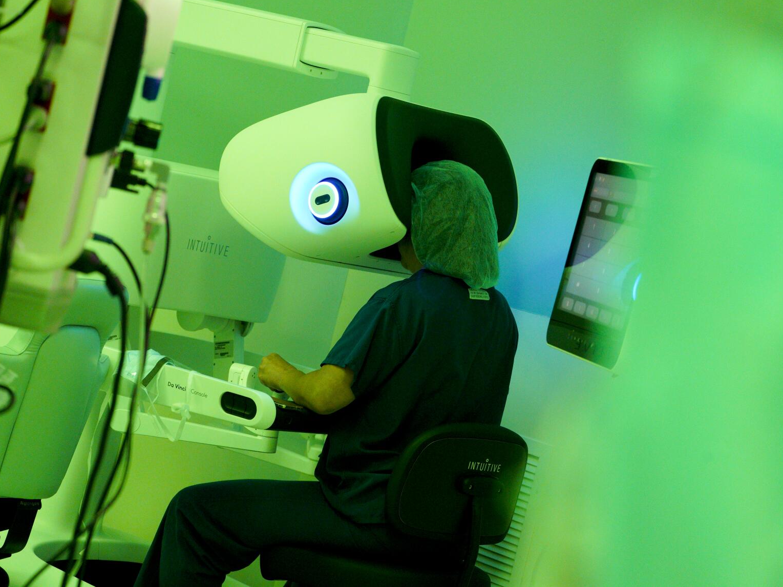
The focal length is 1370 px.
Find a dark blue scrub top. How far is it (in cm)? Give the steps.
Pixel: (412, 380)
Edge pixels: (328, 501), (475, 292)
Span in pixels = sqrt((475 - 328)^2 + (501 - 292)^2) = 256 px
Actual span ≈ 54.8 cm
Depth = focal length * actual span / span in pixels = 1370 * 54.8 / 256 = 293.3 cm
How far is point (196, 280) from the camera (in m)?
3.122
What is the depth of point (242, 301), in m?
3.202
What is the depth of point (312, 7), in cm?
394.1
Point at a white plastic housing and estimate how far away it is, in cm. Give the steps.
Pixel: (195, 251)
Edge pixels: (107, 195), (273, 300)
Span in pixels = sqrt((273 - 107)^2 + (300 - 195)^2) = 196 px
Actual span ≈ 44.9 cm
Depth = focal length * actual span / span in pixels = 1370 * 44.9 / 196 = 313.8 cm
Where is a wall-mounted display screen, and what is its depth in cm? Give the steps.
Pixel: (602, 263)
Edge pixels: (582, 357), (623, 163)
Span in pixels = sqrt((623 - 582)^2 + (357 - 163)^2) = 198 px
Actual span ≈ 44.1 cm
Depth = focal length * actual span / span in pixels = 1370 * 44.1 / 198 = 305.1 cm
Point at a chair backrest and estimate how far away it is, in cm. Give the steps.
Pixel: (457, 481)
Edge pixels: (386, 512), (526, 453)
Span in pixels = sqrt((526 - 386)^2 + (512 - 453)^2) = 152 px
Actual span ≈ 30.8 cm
Depth = focal length * actual span / span in pixels = 1370 * 30.8 / 152 = 277.6 cm
